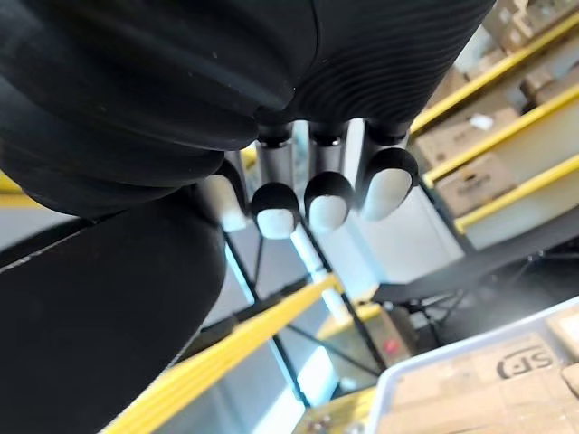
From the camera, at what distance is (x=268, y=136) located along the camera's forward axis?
0.114m

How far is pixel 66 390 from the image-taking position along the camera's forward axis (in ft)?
0.274

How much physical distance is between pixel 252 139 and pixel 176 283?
0.227 ft

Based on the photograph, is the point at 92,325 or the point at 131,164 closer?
the point at 131,164

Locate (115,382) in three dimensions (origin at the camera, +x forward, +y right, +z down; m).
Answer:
(0.091, -0.056, 0.052)

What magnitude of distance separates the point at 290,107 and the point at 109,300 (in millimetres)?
92

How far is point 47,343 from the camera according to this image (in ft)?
0.277

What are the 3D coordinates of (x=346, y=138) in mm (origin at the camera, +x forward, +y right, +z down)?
(118, 28, -38)

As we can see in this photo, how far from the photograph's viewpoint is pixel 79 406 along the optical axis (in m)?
0.084

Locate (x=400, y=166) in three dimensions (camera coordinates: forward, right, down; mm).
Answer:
(98, 42, -22)

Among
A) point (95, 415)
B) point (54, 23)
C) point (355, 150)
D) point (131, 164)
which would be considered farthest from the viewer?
point (355, 150)

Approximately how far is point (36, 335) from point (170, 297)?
4.1cm

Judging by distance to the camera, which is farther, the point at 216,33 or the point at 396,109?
the point at 396,109

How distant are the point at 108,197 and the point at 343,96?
0.239 ft

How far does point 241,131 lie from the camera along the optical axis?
6.5 cm

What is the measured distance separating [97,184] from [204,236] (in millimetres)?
46

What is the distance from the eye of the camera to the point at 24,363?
3.15 inches

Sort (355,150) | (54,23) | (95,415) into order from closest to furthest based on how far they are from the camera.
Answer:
(54,23) < (95,415) < (355,150)

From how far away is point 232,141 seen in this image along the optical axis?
64 millimetres

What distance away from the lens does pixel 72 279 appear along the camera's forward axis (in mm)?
93

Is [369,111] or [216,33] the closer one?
[216,33]

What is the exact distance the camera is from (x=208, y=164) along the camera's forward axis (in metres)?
0.075
